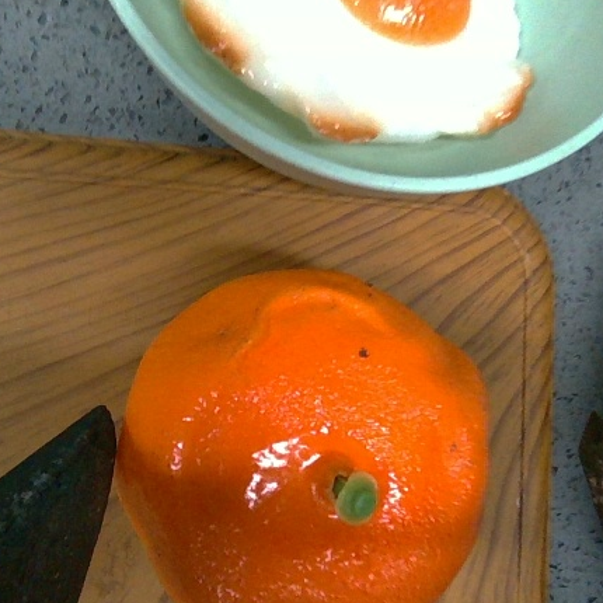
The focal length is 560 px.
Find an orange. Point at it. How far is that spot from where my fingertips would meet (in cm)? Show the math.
Where the fingertips would meet: pixel (348, 429), depth ≈ 10.2 cm
Orange: pixel (300, 466), depth ≈ 8.8 cm
Ahead = object depth - fingertip depth = 8.8 - 10.2 = -1.4 cm
Right of the fingertips ≈ -0.9 cm
Down from the fingertips ≈ 0.3 cm
Straight-line distance = √(ahead² + right² + down²) = √((-1.4)² + (-0.9)² + 0.3²) = 1.7 cm
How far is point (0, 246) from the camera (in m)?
0.138
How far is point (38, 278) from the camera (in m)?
0.138
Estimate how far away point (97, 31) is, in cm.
15.7
